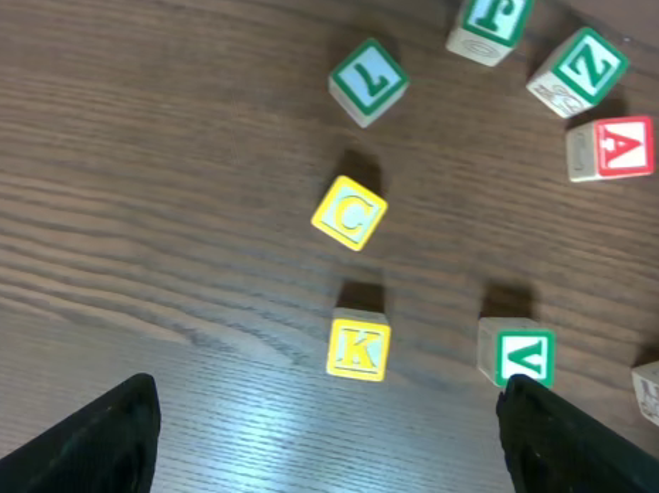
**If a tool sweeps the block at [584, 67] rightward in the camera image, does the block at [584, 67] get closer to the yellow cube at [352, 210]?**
No.

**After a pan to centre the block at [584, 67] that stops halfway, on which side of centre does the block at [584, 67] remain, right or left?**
Right.

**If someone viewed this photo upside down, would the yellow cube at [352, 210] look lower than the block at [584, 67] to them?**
No.

